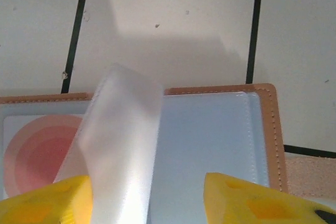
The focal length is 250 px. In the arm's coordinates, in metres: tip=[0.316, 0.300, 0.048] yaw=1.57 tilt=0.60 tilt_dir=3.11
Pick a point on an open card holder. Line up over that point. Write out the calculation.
Open card holder: at (216, 133)
Going straight down, the gripper lands at: (146, 175)
Error right in the image ≈ 0.037 m
Error up in the image ≈ 0.020 m
Image right, in the arm's axes = (cos(yaw), sin(yaw)) = (cos(1.57), sin(1.57)) = (0.001, 1.000)
Image up, in the arm's axes = (-sin(yaw), cos(yaw)) = (-1.000, 0.001)
Move = error right × image right + error up × image up = 0.037 × (0.001, 1.000) + 0.020 × (-1.000, 0.001) = (-0.020, 0.037) m
New position = tip + move = (0.316, 0.300) + (-0.020, 0.037) = (0.296, 0.337) m
Distance to move = √((-0.020)² + 0.037²) = 0.042 m
Lined up before the move (within 0.02 m)? 0.042 ≥ 0.02, so no
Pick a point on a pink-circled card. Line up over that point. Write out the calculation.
Pink-circled card: at (37, 153)
Going straight down, the gripper lands at: (146, 175)
Error right in the image ≈ -0.055 m
Error up in the image ≈ 0.011 m
Image right, in the arm's axes = (cos(yaw), sin(yaw)) = (cos(1.57), sin(1.57)) = (0.001, 1.000)
Image up, in the arm's axes = (-sin(yaw), cos(yaw)) = (-1.000, 0.001)
Move = error right × image right + error up × image up = -0.055 × (0.001, 1.000) + 0.011 × (-1.000, 0.001) = (-0.011, -0.055) m
New position = tip + move = (0.316, 0.300) + (-0.011, -0.055) = (0.305, 0.245) m
Distance to move = √((-0.011)² + (-0.055)²) = 0.056 m
Lined up before the move (within 0.02 m)? 0.056 ≥ 0.02, so no
